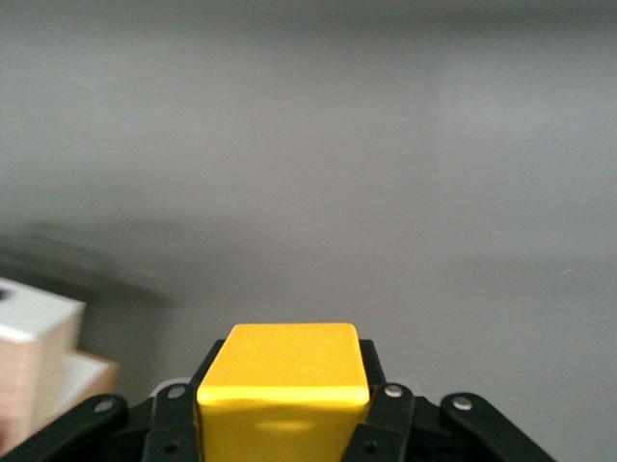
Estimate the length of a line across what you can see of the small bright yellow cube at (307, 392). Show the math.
True size ≈ 4.9 cm
Endpoints: (198, 392), (368, 392)
Apparent size = 368 - 198 = 170 px
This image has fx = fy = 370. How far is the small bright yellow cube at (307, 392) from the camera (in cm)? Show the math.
Depth = focal length · true size / apparent size = 370 · 4.9 / 170 = 10.7 cm
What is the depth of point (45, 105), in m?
0.485
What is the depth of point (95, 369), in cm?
55.2
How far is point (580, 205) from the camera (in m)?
0.499
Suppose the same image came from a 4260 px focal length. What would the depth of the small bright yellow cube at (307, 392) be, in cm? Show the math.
Depth = focal length · true size / apparent size = 4260 · 4.9 / 170 = 122.8 cm
